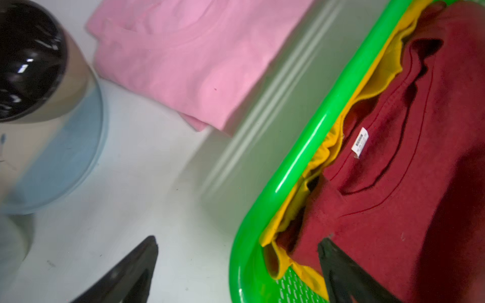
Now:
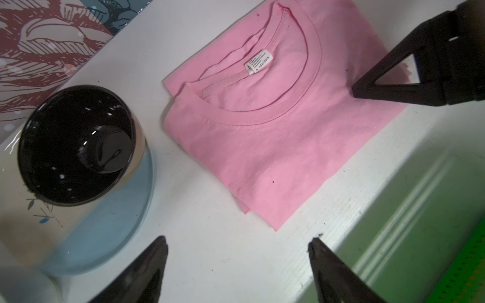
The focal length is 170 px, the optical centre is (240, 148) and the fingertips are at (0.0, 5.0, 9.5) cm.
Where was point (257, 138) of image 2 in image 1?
[192, 54]
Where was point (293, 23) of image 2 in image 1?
out of view
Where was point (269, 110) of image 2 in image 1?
[199, 25]
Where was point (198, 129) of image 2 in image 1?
[131, 61]
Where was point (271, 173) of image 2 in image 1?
[211, 81]
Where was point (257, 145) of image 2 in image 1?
[193, 60]
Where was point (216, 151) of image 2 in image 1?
[154, 77]
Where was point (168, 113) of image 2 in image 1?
[97, 54]
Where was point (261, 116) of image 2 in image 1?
[191, 33]
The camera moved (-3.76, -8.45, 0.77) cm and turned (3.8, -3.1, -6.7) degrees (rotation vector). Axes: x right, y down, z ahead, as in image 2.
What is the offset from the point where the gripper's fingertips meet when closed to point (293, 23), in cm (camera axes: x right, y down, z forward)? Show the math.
Match in image 1: out of view, so can't triangulate
Depth by eye ≈ 23.7 cm
Right of the camera ≈ 7.5 cm
Down from the camera ≈ -16.3 cm
Offset = (right, down, depth) - fingertips = (7.5, -16.3, 23.7) - (0.0, 5.0, 9.5) = (7.5, -21.3, 14.2) cm
Between the fingers? no
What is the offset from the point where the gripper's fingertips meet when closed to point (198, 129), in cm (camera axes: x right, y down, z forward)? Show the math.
Match in image 1: (131, 61)
Lens distortion: small
Without the rotation = (131, 61) rotated by (-3.8, 3.1, 6.7) degrees = (156, 66)
Disparity in y = 66 - 129 = -63 px
Pixels from centre = 66 - 148 = -82 px
Depth = (focal length × move down - pixels from centre × move ahead) / disparity = (170 × (-8.45) - (-82) × 0.77) / (-63) = (-1436.5 - (-63.14)) / (-63) = -1373.36 / (-63) = 21.8 cm
Right of the camera = (x - centre x) × depth / focal length = (198 - 240) × 21.8 / 170 = -5.4 cm
Down from the camera = (y - centre y) × depth / focal length = (129 - 148) × 21.8 / 170 = -2.4 cm
Offset = (right, down, depth) - fingertips = (-5.4, -2.4, 21.8) - (0.0, 5.0, 9.5) = (-5.4, -7.4, 12.3) cm
Between the fingers? no
